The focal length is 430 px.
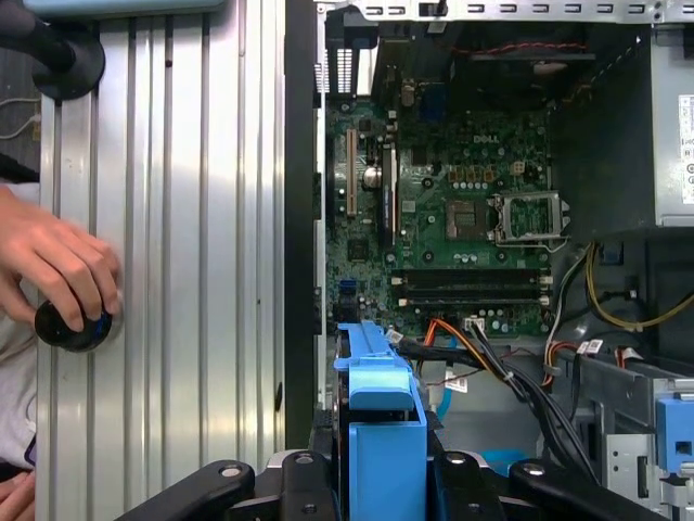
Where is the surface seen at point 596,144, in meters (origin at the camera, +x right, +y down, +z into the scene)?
(0.218, -0.104, 0.367)

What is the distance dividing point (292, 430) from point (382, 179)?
21.4 centimetres

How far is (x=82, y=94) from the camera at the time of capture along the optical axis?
46.2 cm

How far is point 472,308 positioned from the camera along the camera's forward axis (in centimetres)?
42.7

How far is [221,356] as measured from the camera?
453mm

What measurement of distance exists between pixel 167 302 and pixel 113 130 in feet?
0.64

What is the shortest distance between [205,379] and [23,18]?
1.260ft

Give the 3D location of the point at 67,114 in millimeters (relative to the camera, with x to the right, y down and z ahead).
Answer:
(-301, -164, 463)

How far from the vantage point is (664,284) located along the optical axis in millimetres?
421

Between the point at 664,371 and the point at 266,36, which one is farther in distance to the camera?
the point at 266,36

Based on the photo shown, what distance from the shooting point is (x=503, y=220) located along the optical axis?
1.416ft

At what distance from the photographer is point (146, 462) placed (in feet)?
1.48

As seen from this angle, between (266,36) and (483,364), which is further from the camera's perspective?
(266,36)

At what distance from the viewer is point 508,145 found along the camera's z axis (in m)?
0.44

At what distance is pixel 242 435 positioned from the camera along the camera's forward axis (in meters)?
0.45

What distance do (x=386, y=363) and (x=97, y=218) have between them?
43.3 cm

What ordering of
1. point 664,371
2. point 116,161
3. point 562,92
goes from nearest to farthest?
point 664,371 → point 562,92 → point 116,161

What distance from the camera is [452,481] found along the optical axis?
0.328 feet

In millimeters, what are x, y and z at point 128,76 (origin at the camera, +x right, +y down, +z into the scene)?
(-235, -206, 465)

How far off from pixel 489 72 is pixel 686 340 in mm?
306

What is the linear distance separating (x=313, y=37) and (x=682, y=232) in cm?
31.2

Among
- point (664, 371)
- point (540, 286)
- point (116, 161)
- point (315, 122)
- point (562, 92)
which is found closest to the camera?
point (315, 122)

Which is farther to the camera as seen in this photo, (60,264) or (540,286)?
(540,286)
